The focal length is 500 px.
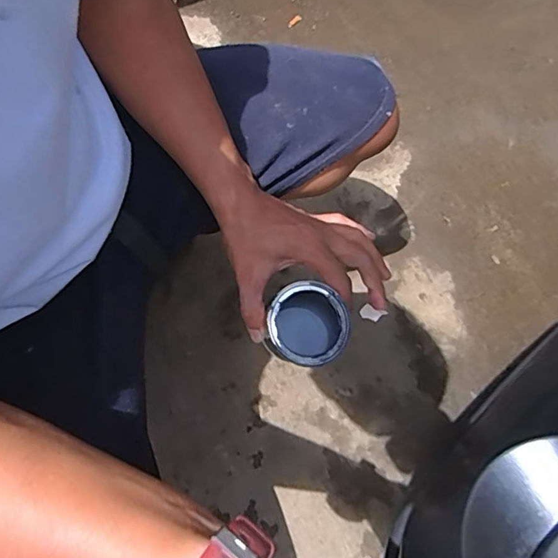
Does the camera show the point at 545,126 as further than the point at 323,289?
Yes

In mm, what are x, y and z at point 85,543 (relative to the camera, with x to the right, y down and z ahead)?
(-92, 122, 243)

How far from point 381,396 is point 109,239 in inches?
20.58

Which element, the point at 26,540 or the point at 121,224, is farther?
the point at 121,224

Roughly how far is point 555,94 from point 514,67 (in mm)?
99

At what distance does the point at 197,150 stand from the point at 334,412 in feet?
1.606

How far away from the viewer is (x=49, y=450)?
271mm

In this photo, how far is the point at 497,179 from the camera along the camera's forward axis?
3.206 feet

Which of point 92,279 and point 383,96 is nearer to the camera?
point 92,279

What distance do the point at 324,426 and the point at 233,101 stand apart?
0.501 m

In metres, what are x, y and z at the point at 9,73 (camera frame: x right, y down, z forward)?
(-0.149, -0.114, 0.247)

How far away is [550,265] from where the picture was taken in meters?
0.924

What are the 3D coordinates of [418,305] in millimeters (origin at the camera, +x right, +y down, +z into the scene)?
(225, 37, 872)

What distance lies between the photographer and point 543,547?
366mm

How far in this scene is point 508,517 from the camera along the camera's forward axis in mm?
385

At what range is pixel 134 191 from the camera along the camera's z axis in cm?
46.1

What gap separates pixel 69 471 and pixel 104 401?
0.528 feet

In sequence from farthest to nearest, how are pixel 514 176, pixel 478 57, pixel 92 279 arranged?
pixel 478 57, pixel 514 176, pixel 92 279

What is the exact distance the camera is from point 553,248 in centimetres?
93.9

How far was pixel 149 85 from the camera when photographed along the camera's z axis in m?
0.411

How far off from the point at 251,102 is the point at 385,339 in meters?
0.487

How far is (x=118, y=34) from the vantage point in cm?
38.6

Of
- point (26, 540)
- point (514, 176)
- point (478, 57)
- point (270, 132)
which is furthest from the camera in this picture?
point (478, 57)
